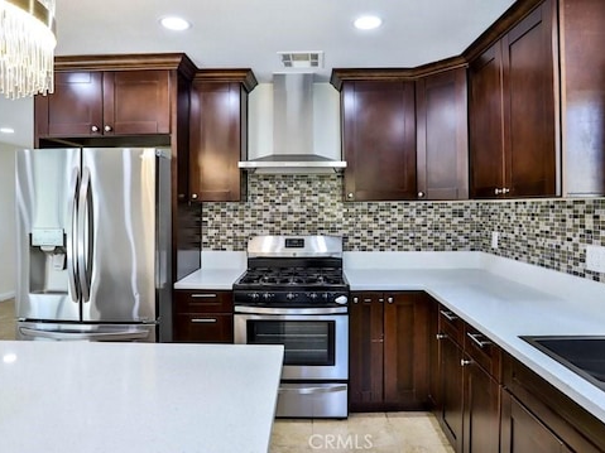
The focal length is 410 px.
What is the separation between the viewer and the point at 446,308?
91.4 inches

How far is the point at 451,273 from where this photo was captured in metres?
3.13

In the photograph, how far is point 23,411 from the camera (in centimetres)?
100

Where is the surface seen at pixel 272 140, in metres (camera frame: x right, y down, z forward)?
(-0.24, -0.68, 3.26)

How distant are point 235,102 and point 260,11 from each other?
0.99 meters

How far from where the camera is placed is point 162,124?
9.30 feet

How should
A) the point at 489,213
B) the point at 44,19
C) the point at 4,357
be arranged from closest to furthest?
1. the point at 44,19
2. the point at 4,357
3. the point at 489,213

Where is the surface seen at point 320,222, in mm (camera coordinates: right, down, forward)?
(147, -31, 3372)

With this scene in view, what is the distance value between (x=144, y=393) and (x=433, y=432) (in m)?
2.08

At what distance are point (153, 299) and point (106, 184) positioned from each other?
0.77 metres

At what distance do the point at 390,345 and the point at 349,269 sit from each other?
778 mm

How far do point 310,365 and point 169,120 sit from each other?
1.90m

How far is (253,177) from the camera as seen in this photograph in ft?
11.1

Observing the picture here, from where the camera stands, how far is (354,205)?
3.36m

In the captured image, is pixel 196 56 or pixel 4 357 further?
pixel 196 56

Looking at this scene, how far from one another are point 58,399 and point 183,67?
236 cm

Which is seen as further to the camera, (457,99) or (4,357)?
(457,99)

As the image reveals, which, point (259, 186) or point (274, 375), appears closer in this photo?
point (274, 375)

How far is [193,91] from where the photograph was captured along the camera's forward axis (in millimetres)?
3084

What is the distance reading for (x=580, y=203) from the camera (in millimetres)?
2078

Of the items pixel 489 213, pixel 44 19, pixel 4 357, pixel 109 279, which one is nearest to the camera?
pixel 44 19

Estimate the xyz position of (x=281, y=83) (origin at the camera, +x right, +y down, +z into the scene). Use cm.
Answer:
(-16, -108, 312)

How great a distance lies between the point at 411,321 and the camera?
2713mm
